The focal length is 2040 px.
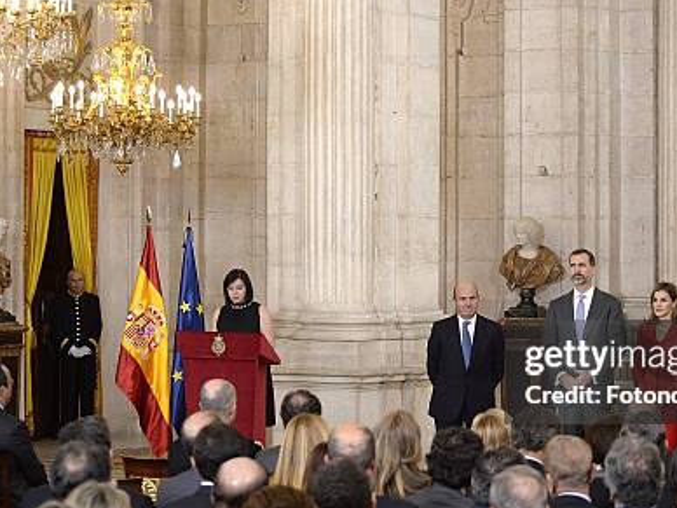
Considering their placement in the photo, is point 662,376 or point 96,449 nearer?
point 96,449

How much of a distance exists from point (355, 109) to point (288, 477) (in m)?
4.57

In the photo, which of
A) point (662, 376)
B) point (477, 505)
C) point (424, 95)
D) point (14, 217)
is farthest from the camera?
point (14, 217)

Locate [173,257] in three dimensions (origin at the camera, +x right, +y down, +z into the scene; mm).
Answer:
(-1521, 32, 18891)

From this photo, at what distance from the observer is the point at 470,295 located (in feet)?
34.7

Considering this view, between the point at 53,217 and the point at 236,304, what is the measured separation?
6654 millimetres

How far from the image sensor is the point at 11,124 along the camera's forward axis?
55.0ft

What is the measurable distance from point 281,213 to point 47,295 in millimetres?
6089

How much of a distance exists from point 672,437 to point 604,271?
753cm

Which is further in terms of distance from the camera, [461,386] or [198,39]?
[198,39]

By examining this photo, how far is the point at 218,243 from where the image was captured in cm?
1906

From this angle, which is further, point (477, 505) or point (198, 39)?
point (198, 39)

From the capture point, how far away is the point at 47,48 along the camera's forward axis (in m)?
13.4

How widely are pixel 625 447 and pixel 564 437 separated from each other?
529 mm

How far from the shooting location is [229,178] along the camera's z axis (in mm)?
18968

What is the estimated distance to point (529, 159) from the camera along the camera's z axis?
675 inches

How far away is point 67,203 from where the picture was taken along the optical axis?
17.8 metres

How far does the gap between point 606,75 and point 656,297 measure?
7059 mm

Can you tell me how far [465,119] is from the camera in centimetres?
1796

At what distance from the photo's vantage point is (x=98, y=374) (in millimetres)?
17690

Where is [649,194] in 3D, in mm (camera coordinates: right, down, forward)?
(2611, -498, 17030)

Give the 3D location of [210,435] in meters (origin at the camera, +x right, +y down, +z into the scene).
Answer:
(-0.43, 0.61, 6.88)

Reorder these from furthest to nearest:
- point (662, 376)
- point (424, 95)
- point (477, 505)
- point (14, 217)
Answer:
point (14, 217) → point (424, 95) → point (662, 376) → point (477, 505)
